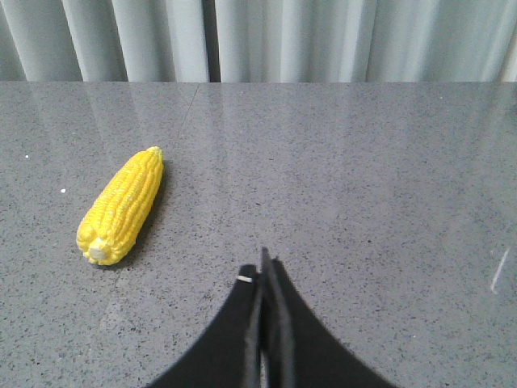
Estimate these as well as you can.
1. narrower than 4 inches, the corn @ (110, 226)?
Yep.
2. What's the depth to the corn @ (110, 226), in inches?
13.8 inches.
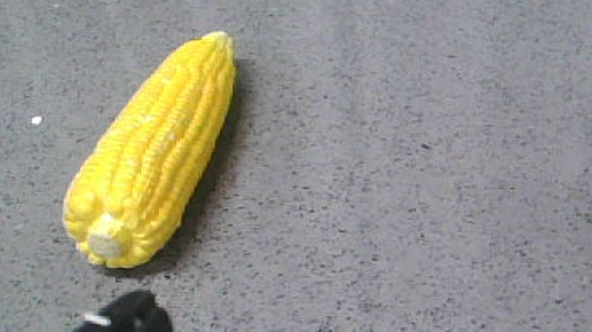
3. What's the depth to the corn @ (129, 193), in inches?
13.7 inches.
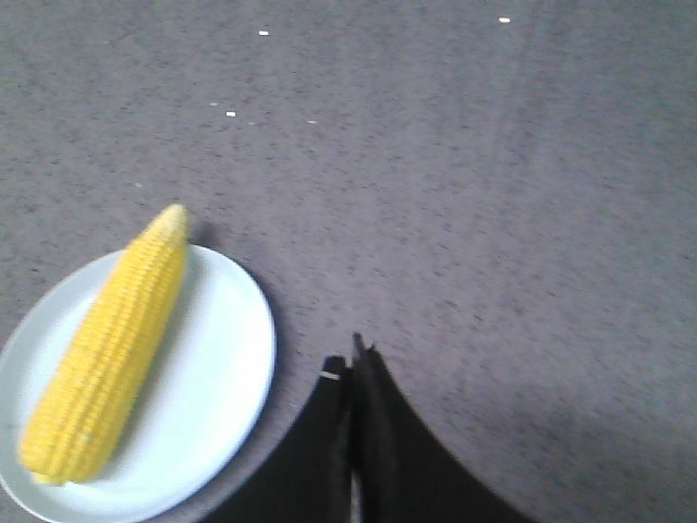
4. What's the depth to the corn @ (78, 418), in inches?
11.9 inches.
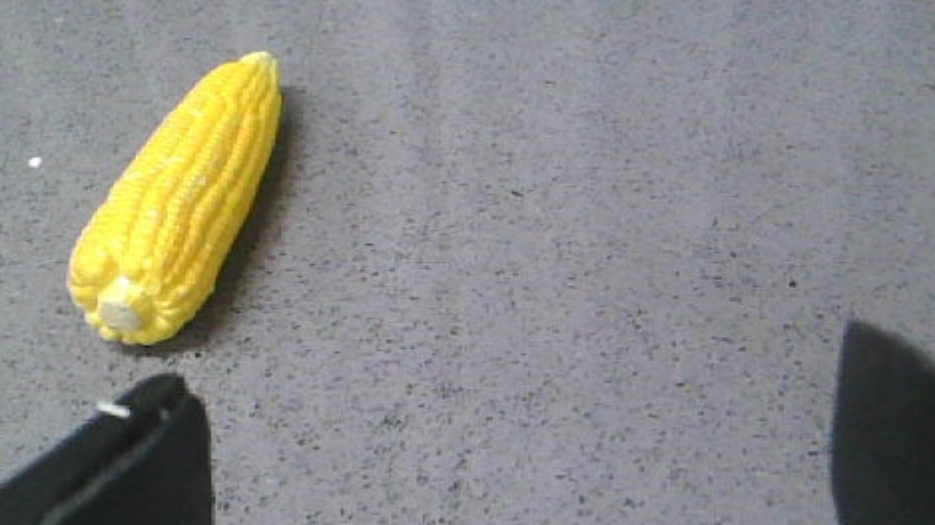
5. What's the depth to the corn @ (148, 252), in inches?
13.8 inches.
